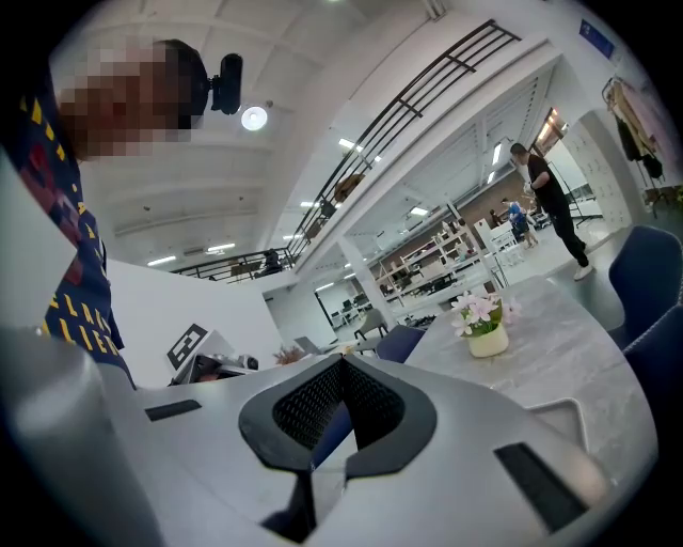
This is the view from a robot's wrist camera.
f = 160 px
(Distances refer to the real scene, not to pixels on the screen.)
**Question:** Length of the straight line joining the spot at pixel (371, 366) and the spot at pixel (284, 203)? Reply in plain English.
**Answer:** approx 530 centimeters

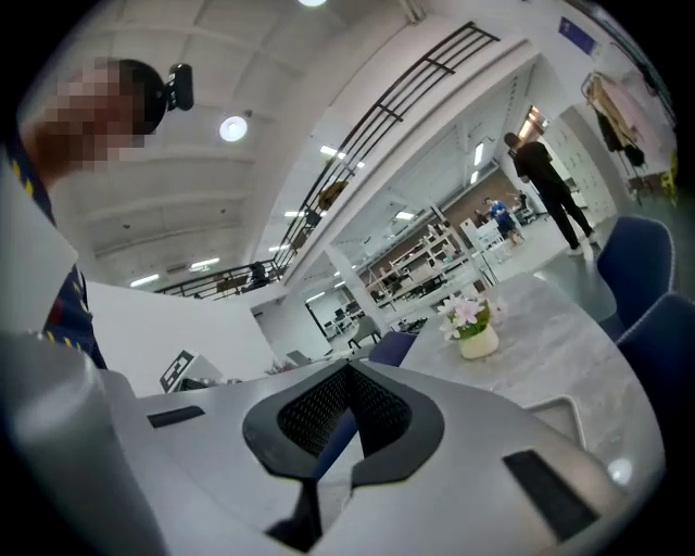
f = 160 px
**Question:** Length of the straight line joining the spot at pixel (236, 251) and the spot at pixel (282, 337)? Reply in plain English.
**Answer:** approx 385 centimeters

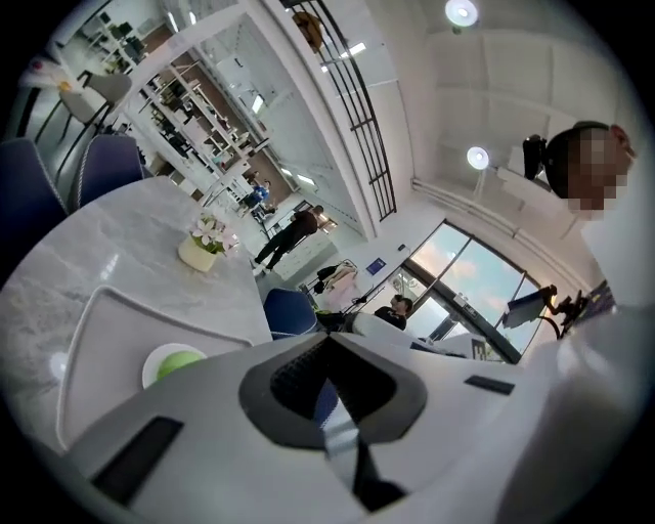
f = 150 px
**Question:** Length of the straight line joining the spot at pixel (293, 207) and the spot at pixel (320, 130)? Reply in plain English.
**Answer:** approx 331 centimeters

